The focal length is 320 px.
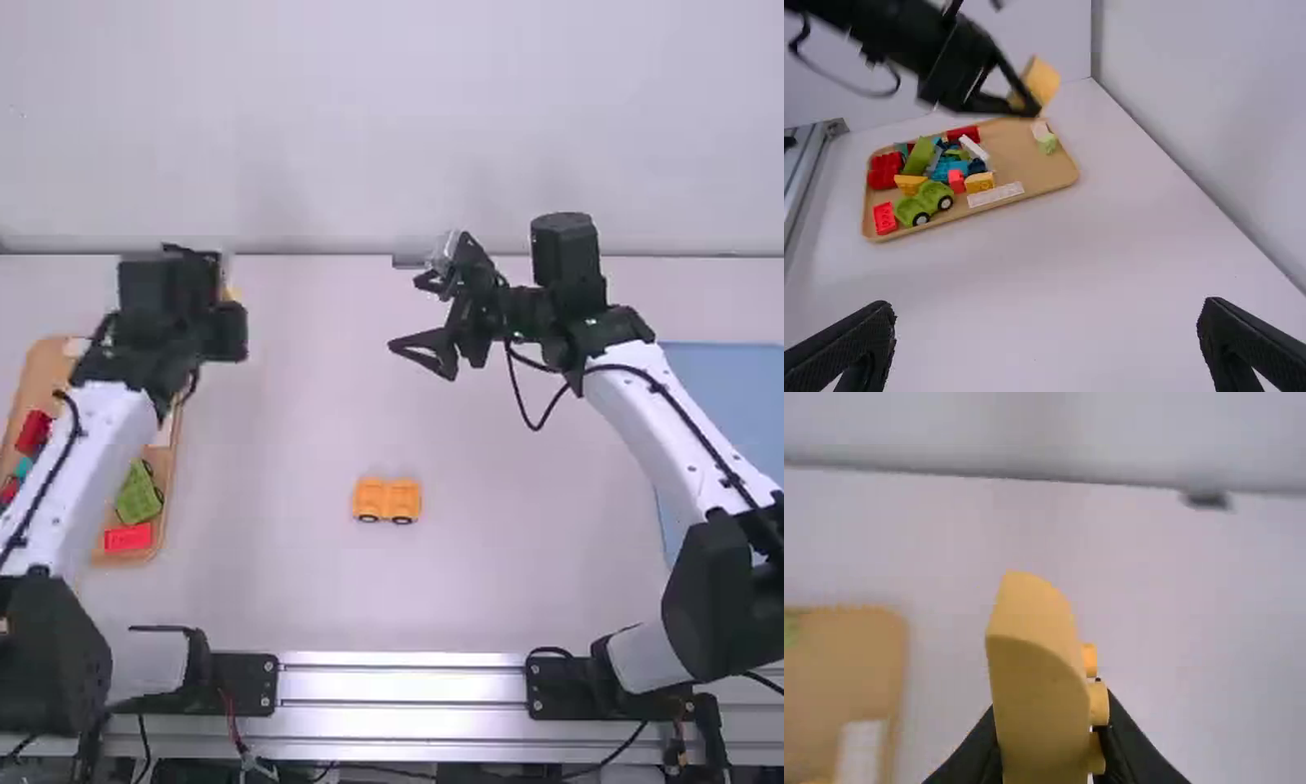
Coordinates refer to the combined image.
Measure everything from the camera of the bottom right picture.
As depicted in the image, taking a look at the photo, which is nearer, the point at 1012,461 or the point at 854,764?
the point at 854,764

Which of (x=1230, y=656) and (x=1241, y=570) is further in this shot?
(x=1241, y=570)

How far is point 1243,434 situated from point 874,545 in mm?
440

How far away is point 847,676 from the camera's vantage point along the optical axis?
0.972ft

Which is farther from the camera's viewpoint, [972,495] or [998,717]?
[972,495]

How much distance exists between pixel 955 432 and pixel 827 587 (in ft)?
0.728

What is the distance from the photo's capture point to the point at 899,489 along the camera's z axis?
0.378 m

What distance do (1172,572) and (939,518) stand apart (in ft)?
0.925

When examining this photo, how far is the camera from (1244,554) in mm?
404

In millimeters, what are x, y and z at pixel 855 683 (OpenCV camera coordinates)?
(-184, 87, 295)

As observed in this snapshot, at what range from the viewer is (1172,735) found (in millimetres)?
314

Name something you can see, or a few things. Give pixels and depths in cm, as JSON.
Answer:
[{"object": "curved yellow block", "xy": [1034, 694], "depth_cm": 6.1}]

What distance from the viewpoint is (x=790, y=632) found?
0.296m

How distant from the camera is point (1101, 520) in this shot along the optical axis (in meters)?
0.396

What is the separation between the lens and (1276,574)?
1.305 feet

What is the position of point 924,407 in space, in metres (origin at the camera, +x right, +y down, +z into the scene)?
(-0.138, -0.198, 0.341)

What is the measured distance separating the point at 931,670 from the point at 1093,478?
0.316 metres

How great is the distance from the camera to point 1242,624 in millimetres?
367
